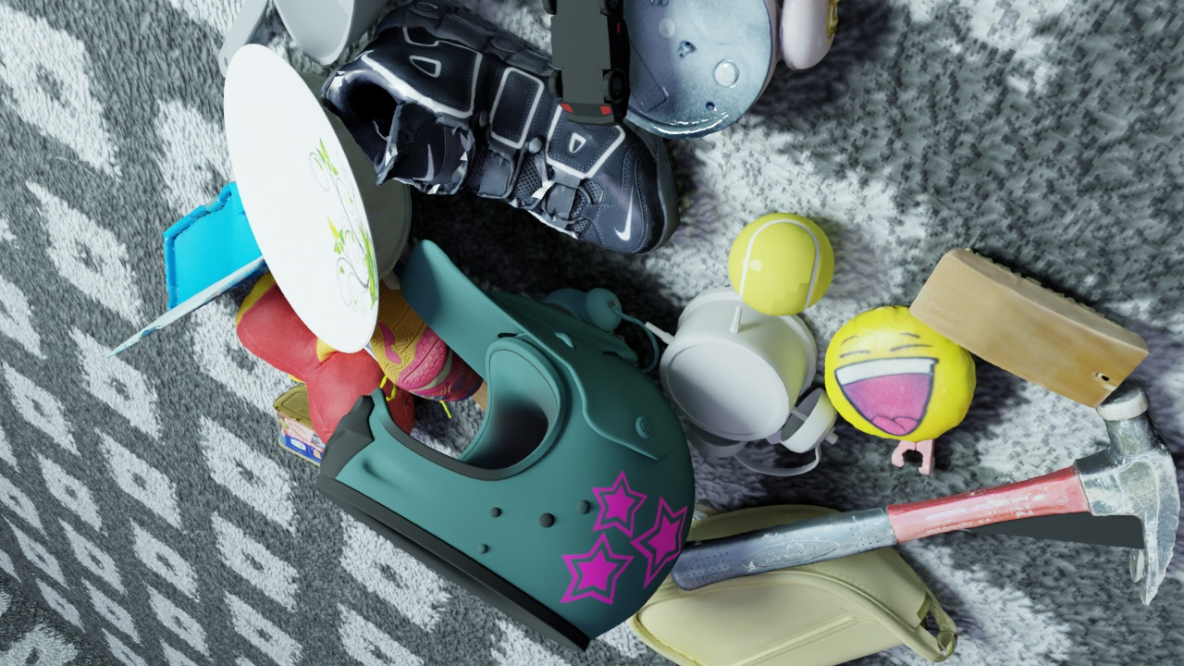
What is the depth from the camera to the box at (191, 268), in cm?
81.2
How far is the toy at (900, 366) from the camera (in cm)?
54.8
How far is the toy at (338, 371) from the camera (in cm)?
84.5
